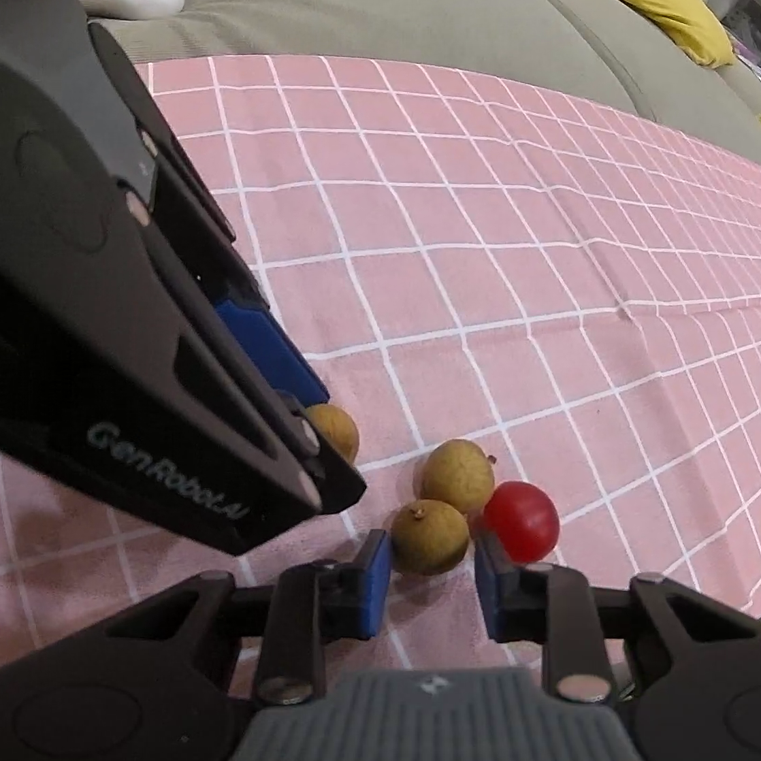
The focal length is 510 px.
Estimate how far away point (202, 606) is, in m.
0.076
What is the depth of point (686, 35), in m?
0.747
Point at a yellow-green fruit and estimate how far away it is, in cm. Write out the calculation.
Location: (429, 533)
Edges: (430, 499), (430, 575)
Size in the image = 575 - 499 = 76 px
Real size ≈ 2.4 cm
Depth = focal length * real size / size in the image = 510 * 2.4 / 76 = 16.1 cm
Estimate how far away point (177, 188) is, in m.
0.109
